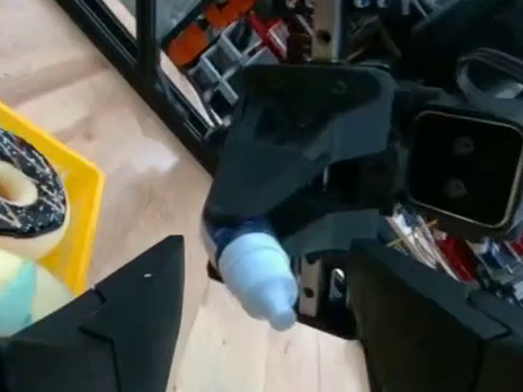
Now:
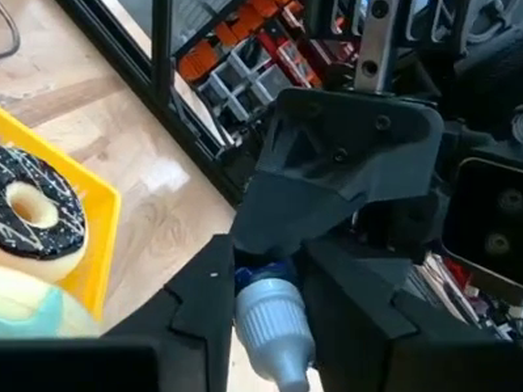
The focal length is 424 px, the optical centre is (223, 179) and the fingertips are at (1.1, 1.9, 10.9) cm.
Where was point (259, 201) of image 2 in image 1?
[232, 170]
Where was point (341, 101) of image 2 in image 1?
[301, 72]
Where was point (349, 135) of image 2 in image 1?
[310, 102]
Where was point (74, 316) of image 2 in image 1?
[48, 291]
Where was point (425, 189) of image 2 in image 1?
[384, 145]
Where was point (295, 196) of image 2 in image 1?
[264, 162]
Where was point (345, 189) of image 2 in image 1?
[309, 152]
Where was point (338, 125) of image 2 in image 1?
[299, 93]
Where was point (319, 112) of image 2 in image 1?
[281, 83]
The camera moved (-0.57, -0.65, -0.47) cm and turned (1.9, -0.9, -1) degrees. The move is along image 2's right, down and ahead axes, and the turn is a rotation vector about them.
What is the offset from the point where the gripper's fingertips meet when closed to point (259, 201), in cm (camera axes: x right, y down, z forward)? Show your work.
Same point in image 1: (232, 170)
Lens distortion: small
Corrected for the turn = (232, 170) rotated by (-1.9, 0.9, 1) degrees = (239, 184)
Shift in x = 239 - 259 = -20 px
Pixels from centre = 239 - 223 = 16 px
Depth = (focal length · move right - pixels from centre · move ahead) / shift = (424 · (-0.57) - 16 · (-0.47)) / (-20) = (-241.68 - (-7.52)) / (-20) = -234.16 / (-20) = 11.7 cm
Right of the camera = (x - centre x) · depth / focal length = (259 - 223) · 11.7 / 424 = 1.0 cm
Down from the camera = (y - centre y) · depth / focal length = (201 - 179) · 11.7 / 424 = 0.6 cm
From the fingertips = (right, down, depth) - fingertips = (1.0, 0.6, 11.7) - (1.1, 1.9, 10.9) = (-0.1, -1.3, 0.8) cm
Is that point where the fingertips would close? maybe
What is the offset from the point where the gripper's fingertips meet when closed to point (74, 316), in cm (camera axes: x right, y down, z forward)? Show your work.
Same point in image 1: (48, 291)
Lens distortion: small
Corrected for the turn = (48, 291) rotated by (-1.9, 0.9, 1) degrees = (52, 302)
Shift in x = 52 - 74 = -22 px
Pixels from centre = 52 - 223 = -171 px
Depth = (focal length · move right - pixels from centre · move ahead) / shift = (424 · (-0.57) - (-171) · (-0.47)) / (-22) = (-241.68 - 80.37) / (-22) = -322.05 / (-22) = 14.6 cm
Right of the camera = (x - centre x) · depth / focal length = (74 - 223) · 14.6 / 424 = -5.1 cm
Down from the camera = (y - centre y) · depth / focal length = (316 - 179) · 14.6 / 424 = 4.7 cm
From the fingertips = (right, down, depth) - fingertips = (-5.1, 4.7, 14.6) - (1.1, 1.9, 10.9) = (-6.2, 2.8, 3.7) cm
Is that point where the fingertips would close? no
